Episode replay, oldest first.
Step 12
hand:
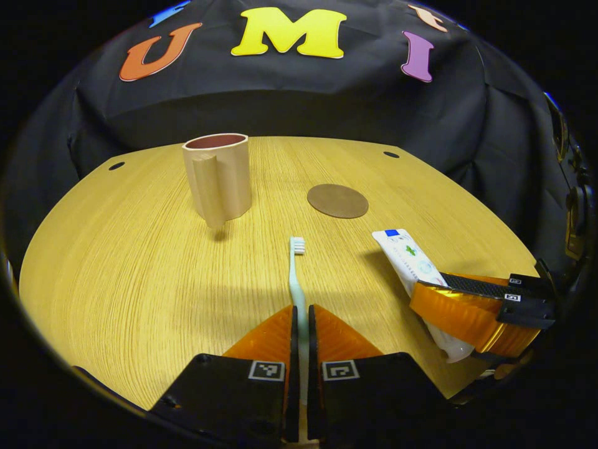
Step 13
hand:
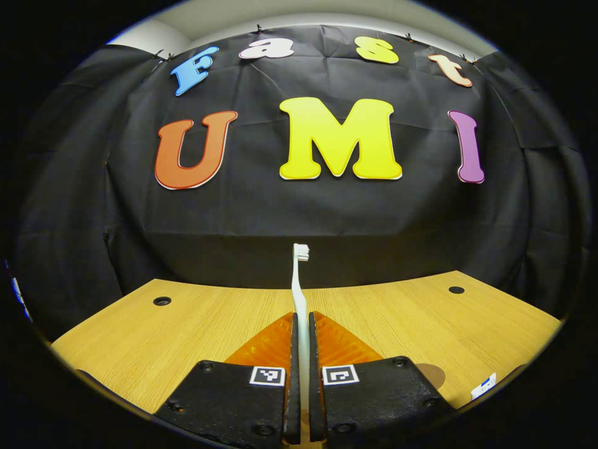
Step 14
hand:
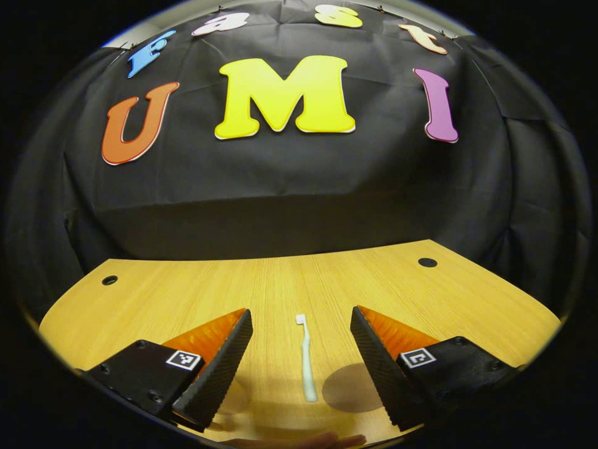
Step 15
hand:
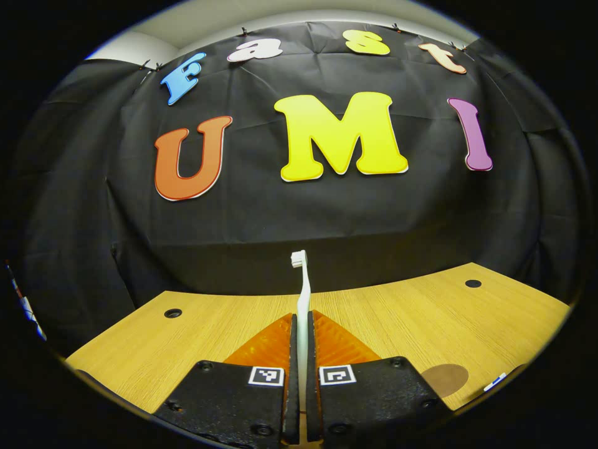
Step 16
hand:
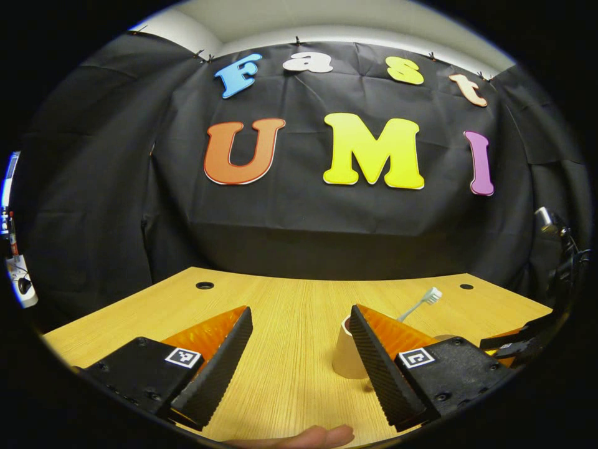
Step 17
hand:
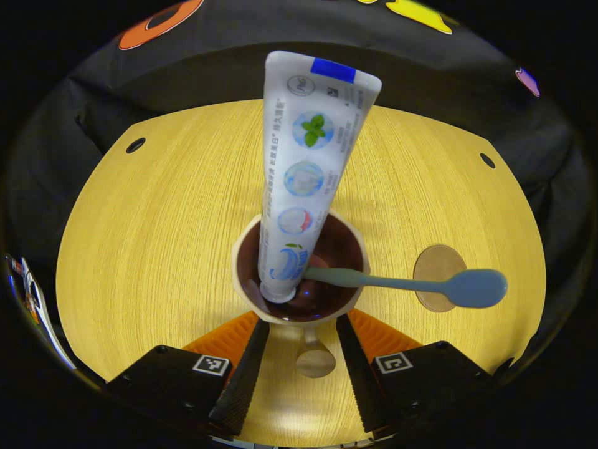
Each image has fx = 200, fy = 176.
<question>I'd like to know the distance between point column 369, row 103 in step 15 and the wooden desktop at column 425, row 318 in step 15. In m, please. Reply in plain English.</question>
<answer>A string stretched from point column 369, row 103 in step 15 to the wooden desktop at column 425, row 318 in step 15 would measure 0.689 metres.</answer>
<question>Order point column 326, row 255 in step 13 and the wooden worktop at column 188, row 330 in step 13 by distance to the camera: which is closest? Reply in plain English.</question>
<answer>Checking point column 326, row 255 in step 13 against the wooden worktop at column 188, row 330 in step 13, the one with less depth is the wooden worktop at column 188, row 330 in step 13.</answer>
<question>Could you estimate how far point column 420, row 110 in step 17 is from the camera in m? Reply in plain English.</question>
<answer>Looking through the camera, point column 420, row 110 in step 17 is about 0.359 metres away.</answer>
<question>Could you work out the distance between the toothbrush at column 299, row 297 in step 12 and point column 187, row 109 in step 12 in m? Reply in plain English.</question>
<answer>Point column 187, row 109 in step 12 lies at a distance from the toothbrush at column 299, row 297 in step 12 of about 0.663 metres.</answer>
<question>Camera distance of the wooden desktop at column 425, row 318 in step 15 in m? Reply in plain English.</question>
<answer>Measured from the camera, the wooden desktop at column 425, row 318 in step 15 is 0.325 metres away.</answer>
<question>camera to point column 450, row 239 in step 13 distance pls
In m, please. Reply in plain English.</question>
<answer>Seen from the camera, point column 450, row 239 in step 13 lies at a depth of 0.537 metres.</answer>
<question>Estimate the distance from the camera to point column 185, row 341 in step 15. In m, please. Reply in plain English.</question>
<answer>Point column 185, row 341 in step 15 is at a depth of 0.303 metres.</answer>
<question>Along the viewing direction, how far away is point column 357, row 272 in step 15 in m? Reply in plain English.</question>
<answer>The distance between the lens and point column 357, row 272 in step 15 is 0.527 metres.</answer>
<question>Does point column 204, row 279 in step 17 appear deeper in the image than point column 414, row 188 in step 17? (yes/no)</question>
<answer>No.</answer>
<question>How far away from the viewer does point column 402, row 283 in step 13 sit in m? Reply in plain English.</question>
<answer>From where the picture was taken, point column 402, row 283 in step 13 is about 0.550 metres away.</answer>
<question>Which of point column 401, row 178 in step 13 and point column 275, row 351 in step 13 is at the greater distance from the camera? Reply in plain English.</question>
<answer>When point column 401, row 178 in step 13 and point column 275, row 351 in step 13 are compared by camera distance, the farther is point column 401, row 178 in step 13.</answer>
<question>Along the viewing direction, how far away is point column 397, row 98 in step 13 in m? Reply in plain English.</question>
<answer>The picture puts point column 397, row 98 in step 13 at a depth of 0.523 metres.</answer>
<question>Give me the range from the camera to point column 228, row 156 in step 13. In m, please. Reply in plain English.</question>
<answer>Point column 228, row 156 in step 13 appears at a camera distance of 0.542 metres.</answer>
